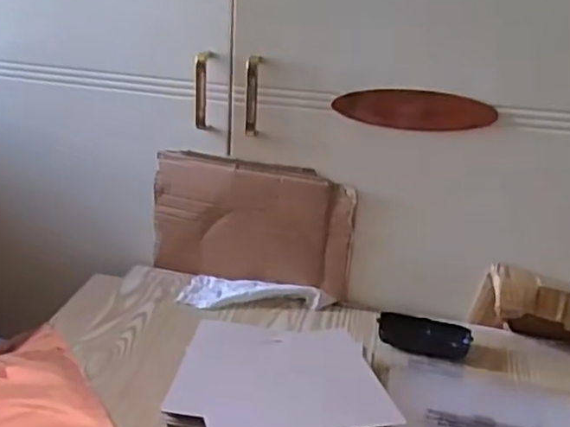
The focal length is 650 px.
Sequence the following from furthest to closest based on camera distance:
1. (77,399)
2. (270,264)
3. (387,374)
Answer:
(270,264)
(387,374)
(77,399)

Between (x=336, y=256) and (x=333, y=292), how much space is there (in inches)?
2.23

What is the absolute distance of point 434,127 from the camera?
81.5 cm

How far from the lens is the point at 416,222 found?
867mm

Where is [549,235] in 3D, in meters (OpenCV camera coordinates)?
(0.338, 0.028, 0.841)

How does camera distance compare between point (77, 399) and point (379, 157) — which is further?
point (379, 157)

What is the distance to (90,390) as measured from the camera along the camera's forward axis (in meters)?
0.697

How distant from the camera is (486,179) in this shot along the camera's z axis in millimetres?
831

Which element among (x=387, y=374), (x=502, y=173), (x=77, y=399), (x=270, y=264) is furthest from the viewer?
(x=270, y=264)

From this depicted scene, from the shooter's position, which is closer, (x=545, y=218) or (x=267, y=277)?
(x=545, y=218)

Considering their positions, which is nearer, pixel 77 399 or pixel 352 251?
pixel 77 399

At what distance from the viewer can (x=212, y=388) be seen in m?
0.659

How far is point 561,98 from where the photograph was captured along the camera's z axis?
77.6 centimetres

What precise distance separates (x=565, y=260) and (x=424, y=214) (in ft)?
0.610

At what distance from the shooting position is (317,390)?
67.1 cm

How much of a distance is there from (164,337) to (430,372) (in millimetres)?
322

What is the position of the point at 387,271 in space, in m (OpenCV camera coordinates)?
(0.140, 0.080, 0.891)

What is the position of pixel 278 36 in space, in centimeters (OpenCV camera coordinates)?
(-0.8, -22.1, 80.4)

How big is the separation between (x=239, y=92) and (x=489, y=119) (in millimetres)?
316

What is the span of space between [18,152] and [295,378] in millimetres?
758

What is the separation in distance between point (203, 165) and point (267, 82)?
0.486 ft

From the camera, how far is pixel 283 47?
807 millimetres

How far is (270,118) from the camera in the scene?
2.744ft
